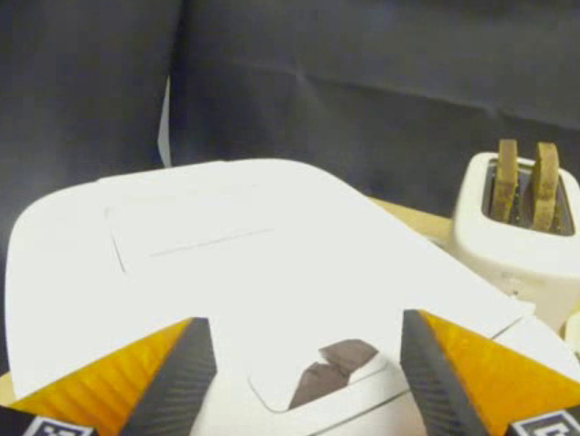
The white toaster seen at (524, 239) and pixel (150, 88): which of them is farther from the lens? I think pixel (150, 88).
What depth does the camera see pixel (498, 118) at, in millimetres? Estimated at 663 millimetres.
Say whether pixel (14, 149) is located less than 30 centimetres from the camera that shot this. no
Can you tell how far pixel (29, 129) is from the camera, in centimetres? Somewhere near 69.4 centimetres.
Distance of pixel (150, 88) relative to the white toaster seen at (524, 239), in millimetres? 805 millimetres or so.
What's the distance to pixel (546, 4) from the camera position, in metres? Approximately 0.532 metres.
